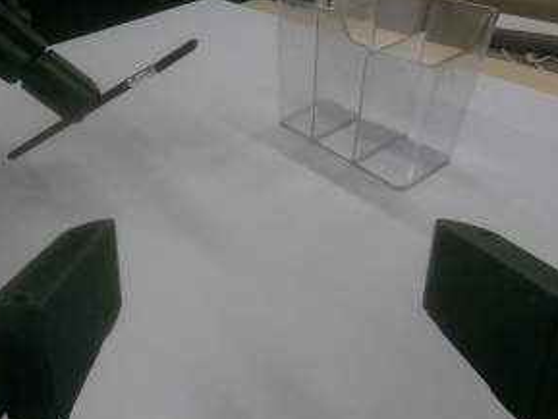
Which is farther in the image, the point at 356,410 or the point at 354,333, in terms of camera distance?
the point at 354,333

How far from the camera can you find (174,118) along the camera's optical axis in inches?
14.40

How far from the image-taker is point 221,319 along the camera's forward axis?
0.21 metres

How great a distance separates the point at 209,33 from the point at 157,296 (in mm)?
397

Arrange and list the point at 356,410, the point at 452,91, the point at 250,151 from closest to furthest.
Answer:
the point at 356,410
the point at 452,91
the point at 250,151

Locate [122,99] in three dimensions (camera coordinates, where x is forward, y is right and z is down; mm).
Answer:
(394, -152, -107)

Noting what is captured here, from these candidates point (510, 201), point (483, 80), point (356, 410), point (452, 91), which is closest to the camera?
point (356, 410)

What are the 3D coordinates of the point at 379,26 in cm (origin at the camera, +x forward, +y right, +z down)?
(31.5, 7.2, -13.3)

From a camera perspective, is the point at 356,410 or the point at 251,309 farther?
the point at 251,309

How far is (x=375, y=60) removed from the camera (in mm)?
259

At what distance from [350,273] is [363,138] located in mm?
102

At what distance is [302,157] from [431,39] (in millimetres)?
116

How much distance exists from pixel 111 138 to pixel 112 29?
0.27 m

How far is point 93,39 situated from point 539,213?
1.672 ft

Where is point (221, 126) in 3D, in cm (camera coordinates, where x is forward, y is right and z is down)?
(35.6, -5.0, -7.1)

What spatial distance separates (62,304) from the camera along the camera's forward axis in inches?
2.60

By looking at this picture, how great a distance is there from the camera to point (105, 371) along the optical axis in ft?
0.63

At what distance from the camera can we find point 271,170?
0.31m

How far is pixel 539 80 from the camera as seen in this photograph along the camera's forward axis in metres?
0.46

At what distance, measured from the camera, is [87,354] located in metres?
0.08

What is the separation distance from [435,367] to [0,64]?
0.28 metres

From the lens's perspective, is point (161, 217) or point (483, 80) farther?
point (483, 80)

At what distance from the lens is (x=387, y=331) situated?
214 mm
